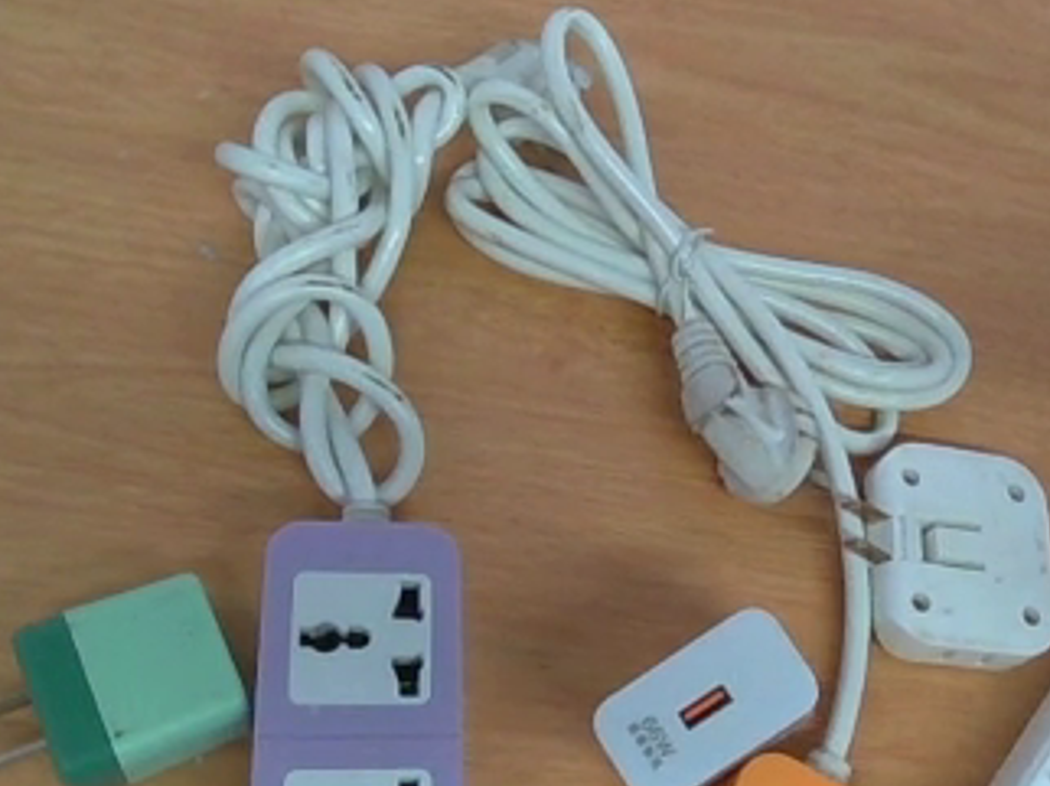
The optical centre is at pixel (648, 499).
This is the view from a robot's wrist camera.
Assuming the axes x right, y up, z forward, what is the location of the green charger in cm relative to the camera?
(-12.1, -4.4, 29.8)
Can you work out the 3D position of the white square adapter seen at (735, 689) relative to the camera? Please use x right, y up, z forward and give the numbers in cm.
(2.0, -4.4, 29.8)
